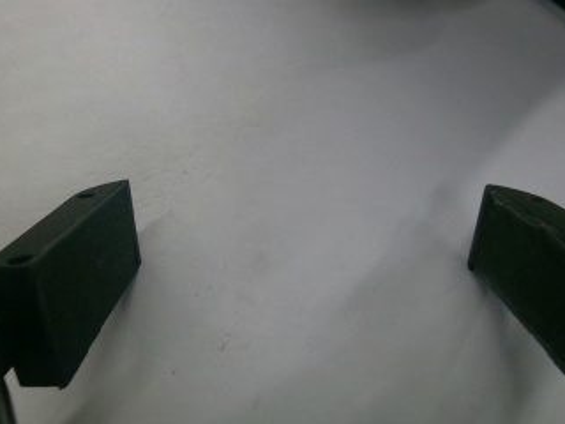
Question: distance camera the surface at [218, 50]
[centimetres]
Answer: Maybe 13.5 cm.

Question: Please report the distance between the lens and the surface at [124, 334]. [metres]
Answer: Estimated at 0.090 m.

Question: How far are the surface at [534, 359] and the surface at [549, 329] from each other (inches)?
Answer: The distance is about 1.0 in.

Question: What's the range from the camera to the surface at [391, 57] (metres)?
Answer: It's roughly 0.136 m from the lens.

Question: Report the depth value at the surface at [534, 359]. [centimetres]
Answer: Depth: 9.1 cm.

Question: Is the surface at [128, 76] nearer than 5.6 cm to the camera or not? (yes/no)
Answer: no

